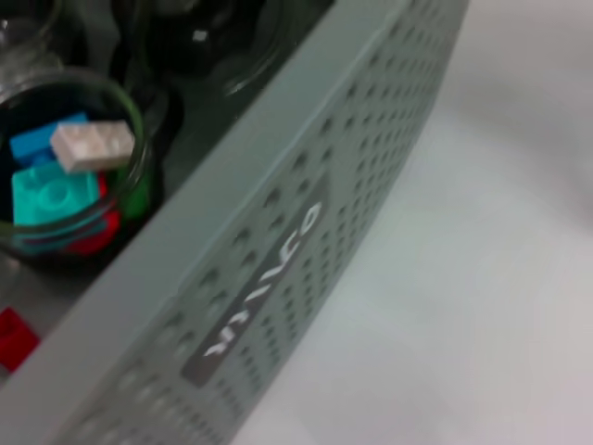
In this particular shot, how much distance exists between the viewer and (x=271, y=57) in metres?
0.29

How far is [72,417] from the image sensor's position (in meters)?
0.07

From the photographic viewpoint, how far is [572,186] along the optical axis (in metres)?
0.26

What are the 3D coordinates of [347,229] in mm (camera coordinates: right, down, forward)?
(20, 1, 195)

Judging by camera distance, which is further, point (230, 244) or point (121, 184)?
point (121, 184)

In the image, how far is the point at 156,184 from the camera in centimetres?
24.8

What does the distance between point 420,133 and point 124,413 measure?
20.8cm

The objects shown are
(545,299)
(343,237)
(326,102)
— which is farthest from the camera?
(545,299)

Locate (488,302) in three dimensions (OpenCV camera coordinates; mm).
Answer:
(82, 32, 235)

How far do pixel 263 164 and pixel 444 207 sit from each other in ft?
0.60

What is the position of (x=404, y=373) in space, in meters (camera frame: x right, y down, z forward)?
(0.045, 0.058, 0.223)

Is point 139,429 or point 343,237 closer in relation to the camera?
point 139,429

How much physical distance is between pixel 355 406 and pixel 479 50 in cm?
19.5

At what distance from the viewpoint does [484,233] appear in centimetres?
24.9

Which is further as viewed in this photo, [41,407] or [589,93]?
[589,93]

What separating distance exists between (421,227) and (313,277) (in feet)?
0.28

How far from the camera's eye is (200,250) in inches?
3.23

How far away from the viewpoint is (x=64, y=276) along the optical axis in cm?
24.3

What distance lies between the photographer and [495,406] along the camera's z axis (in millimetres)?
217

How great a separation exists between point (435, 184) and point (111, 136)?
0.478ft

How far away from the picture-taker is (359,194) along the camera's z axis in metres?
0.18

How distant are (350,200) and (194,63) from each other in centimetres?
14.0

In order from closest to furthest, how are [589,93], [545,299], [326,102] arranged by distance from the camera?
[326,102], [545,299], [589,93]
